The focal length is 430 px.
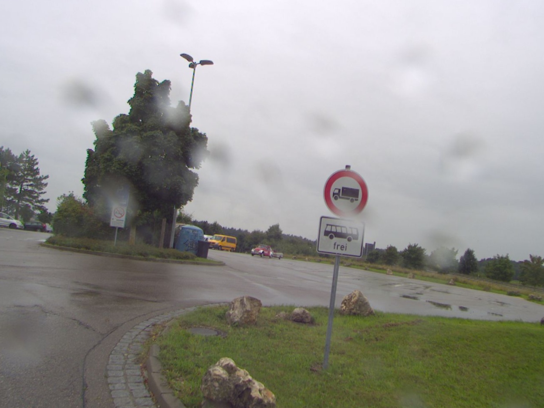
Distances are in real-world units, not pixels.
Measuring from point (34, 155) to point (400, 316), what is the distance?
7723 cm

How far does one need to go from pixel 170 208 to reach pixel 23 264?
12.3 m

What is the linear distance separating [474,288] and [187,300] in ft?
136

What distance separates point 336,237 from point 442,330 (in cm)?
422

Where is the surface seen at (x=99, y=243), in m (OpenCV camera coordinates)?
(-7.49, 1.66, 18.80)

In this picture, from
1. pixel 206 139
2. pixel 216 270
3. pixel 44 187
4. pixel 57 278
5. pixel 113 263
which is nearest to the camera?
pixel 57 278

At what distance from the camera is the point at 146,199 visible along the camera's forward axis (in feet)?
61.4

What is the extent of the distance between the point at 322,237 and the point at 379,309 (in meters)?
5.71

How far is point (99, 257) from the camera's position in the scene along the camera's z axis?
16.3 m

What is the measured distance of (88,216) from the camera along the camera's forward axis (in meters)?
22.7

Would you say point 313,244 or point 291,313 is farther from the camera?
point 291,313

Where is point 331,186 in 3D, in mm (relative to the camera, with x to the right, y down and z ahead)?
(746, -207, 5361)

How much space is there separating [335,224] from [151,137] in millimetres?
14125

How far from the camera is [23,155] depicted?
72091 millimetres

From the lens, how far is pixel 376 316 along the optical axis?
8.94m

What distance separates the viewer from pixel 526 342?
8016 millimetres

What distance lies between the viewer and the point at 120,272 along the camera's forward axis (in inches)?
475

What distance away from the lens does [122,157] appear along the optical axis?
18177mm

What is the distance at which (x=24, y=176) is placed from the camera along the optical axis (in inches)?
2685

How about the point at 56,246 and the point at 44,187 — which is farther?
the point at 44,187

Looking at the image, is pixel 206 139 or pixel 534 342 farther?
pixel 206 139

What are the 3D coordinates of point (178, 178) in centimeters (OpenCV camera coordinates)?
(-392, -102, 1828)

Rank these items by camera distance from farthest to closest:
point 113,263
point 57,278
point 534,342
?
point 113,263 → point 57,278 → point 534,342
